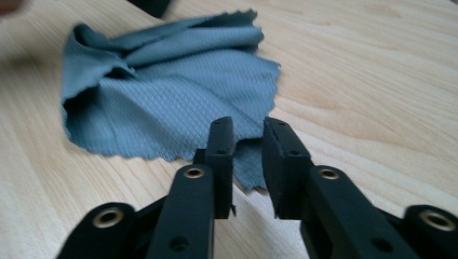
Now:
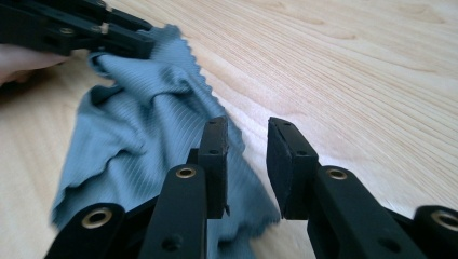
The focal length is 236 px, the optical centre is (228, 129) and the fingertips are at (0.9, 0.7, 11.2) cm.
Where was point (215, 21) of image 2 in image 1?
[207, 8]
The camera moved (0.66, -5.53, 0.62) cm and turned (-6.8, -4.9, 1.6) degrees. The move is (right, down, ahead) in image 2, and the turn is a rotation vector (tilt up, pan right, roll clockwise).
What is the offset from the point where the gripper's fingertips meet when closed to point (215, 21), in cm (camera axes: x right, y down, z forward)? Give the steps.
Same point in image 1: (207, 8)
Lens distortion: small
Corrected for the turn = (207, 8) rotated by (6.8, 4.9, -1.6) degrees = (222, -29)
Disparity in y = -29 - 21 = -50 px
Pixels from centre = -29 - 129 = -158 px
Depth = (focal length * move down - pixels from centre * move ahead) / disparity = (236 * (-5.53) - (-158) * 0.62) / (-50) = (-1305.08 - (-97.96)) / (-50) = -1207.12 / (-50) = 24.1 cm
Right of the camera = (x - centre x) * depth / focal length = (215 - 228) * 24.1 / 236 = -1.3 cm
Down from the camera = (y - centre y) * depth / focal length = (21 - 129) * 24.1 / 236 = -11.0 cm
From the fingertips = (right, down, depth) - fingertips = (-1.3, -11.0, 24.1) - (0.9, 0.7, 11.2) = (-2.2, -11.7, 12.9) cm
If I closed now, would that point be between the fingertips? no
